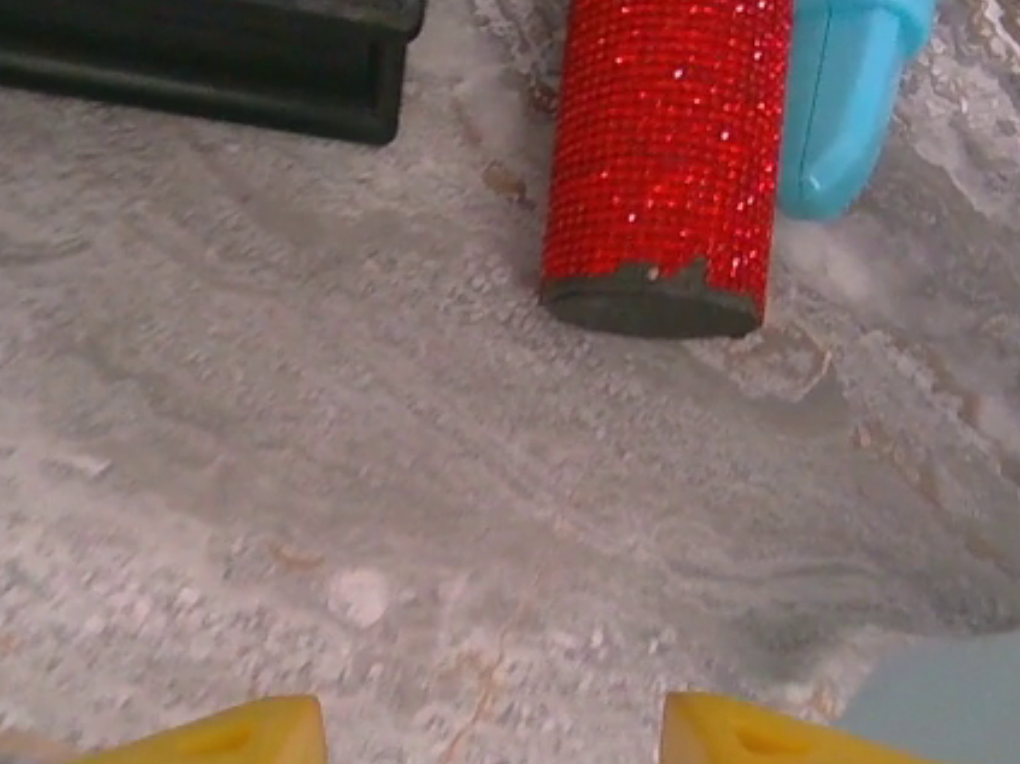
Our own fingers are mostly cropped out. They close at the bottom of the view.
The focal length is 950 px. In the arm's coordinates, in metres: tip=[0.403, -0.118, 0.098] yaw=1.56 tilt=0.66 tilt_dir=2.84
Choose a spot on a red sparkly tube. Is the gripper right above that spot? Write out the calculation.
Red sparkly tube: pixel (661, 218)
Where the gripper would land: (397, 669)
Offset right in the image ~ 0.036 m
Offset up in the image ~ 0.072 m
Image right, in the arm's axes = (cos(yaw), sin(yaw)) = (cos(1.56), sin(1.56)) = (0.011, 1.000)
Image up, in the arm's axes = (-sin(yaw), cos(yaw)) = (-1.000, 0.011)
Move = offset right * image right + offset up * image up = 0.036 * (0.011, 1.000) + 0.072 * (-1.000, 0.011) = (-0.072, 0.037) m
Goal = tip + move = (0.403, -0.118) + (-0.072, 0.037) = (0.331, -0.081) m
Length of the move = sqrt((-0.072)**2 + 0.037**2) = 0.081 m
Lined up (within 0.02 m)? 0.081 >= 0.02, so no
